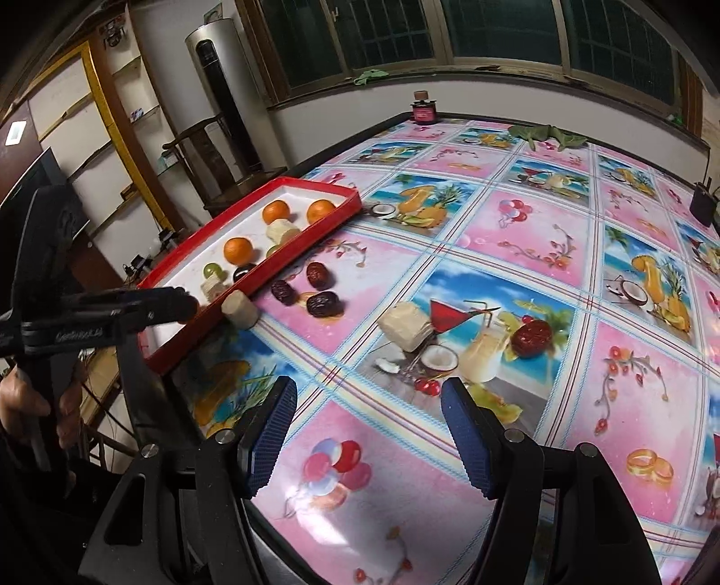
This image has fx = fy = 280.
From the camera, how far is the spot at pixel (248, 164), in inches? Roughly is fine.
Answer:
63in
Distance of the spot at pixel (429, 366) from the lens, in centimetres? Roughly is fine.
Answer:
18cm
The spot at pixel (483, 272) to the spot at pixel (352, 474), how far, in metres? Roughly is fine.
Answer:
0.18m
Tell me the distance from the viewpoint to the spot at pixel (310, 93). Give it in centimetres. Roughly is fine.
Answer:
141cm
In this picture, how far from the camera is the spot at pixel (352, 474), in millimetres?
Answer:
140mm
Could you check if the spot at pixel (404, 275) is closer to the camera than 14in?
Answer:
Yes
